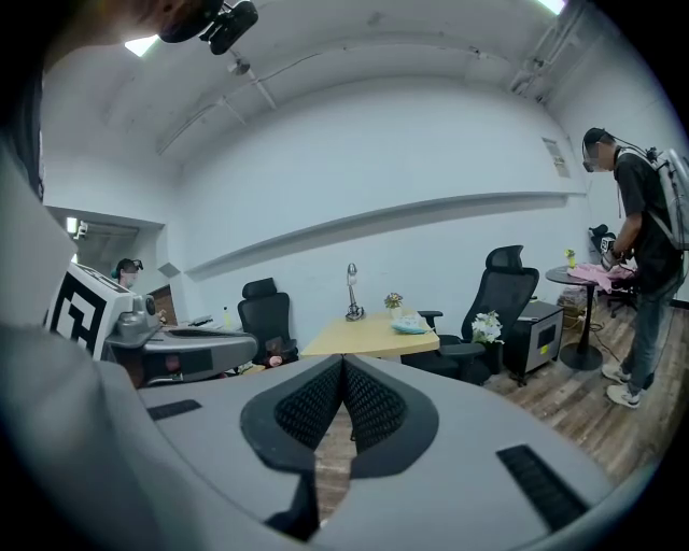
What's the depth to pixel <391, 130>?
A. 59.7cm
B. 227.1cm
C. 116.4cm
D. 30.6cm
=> C.
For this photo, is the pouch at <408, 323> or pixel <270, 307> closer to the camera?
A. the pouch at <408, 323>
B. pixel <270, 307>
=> A.
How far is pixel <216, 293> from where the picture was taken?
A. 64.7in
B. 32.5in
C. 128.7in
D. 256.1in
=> A.
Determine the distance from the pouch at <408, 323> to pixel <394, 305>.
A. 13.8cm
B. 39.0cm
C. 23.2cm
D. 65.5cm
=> C.
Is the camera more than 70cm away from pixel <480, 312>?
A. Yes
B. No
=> A.
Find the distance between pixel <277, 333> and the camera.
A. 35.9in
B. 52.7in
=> B.
